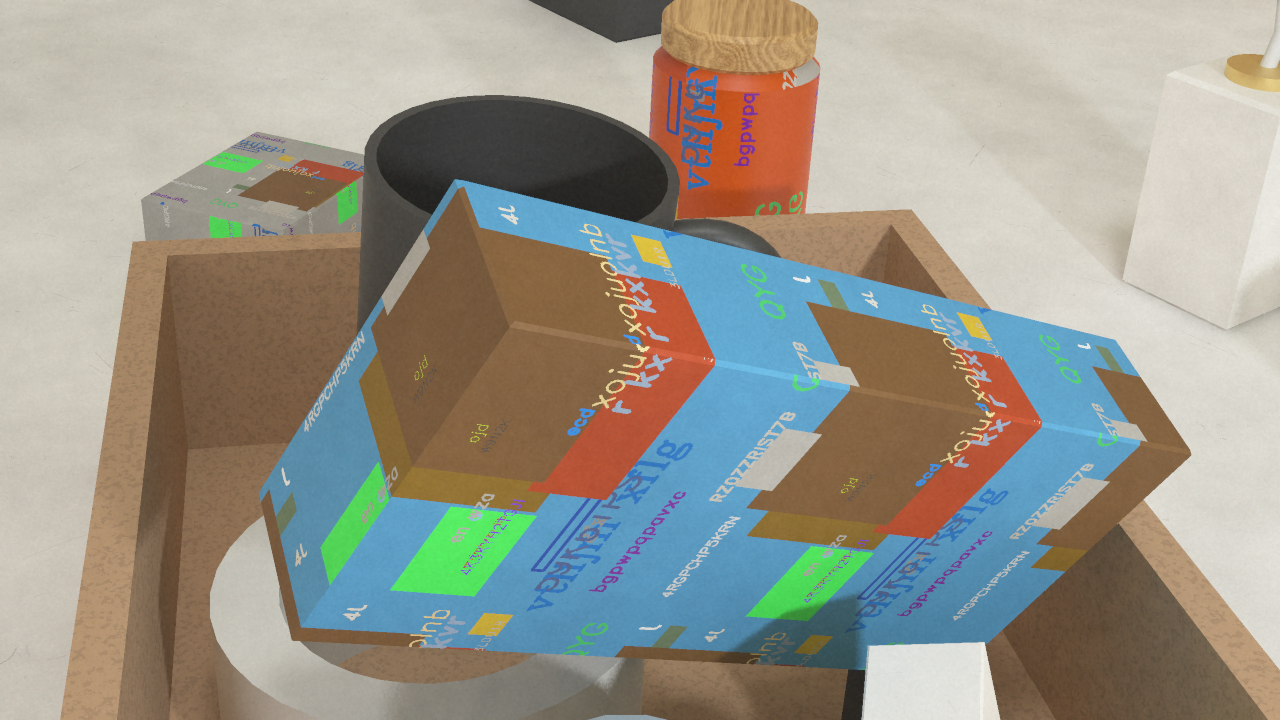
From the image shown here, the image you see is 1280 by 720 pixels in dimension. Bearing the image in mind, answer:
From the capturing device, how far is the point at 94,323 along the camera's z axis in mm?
628

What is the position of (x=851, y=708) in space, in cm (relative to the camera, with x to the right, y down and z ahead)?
(5.4, 8.9, 42.3)

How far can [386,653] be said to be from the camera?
46.6 centimetres

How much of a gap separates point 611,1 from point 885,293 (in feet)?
2.023

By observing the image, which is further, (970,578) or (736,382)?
(970,578)

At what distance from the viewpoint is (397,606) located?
0.314 m

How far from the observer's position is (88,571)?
37.6 centimetres

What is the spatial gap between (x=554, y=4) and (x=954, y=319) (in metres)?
0.663

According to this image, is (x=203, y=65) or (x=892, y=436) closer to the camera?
(x=892, y=436)

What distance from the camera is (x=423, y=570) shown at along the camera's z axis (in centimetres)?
30.8

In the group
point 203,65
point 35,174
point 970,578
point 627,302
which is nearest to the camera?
point 627,302

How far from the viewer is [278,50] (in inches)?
35.45

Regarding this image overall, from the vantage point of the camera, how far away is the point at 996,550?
1.229ft

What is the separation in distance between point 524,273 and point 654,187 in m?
0.159

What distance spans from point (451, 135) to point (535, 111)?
0.023 meters

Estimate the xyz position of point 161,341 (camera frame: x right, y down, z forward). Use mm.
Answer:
(-139, -5, 479)

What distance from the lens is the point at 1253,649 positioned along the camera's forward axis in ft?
1.219
